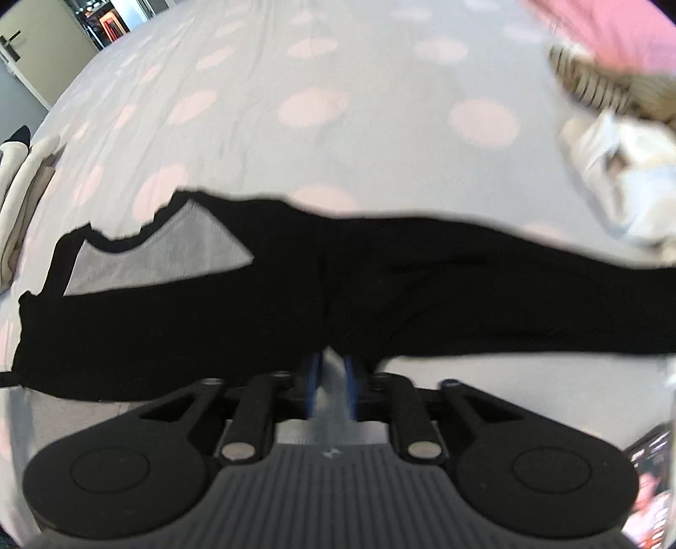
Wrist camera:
<question>What is the distance between the camera and the spot at <489, 68> (centimetres)?</question>
<answer>26.7 cm</answer>
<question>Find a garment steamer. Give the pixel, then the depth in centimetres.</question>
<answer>No garment steamer visible</answer>
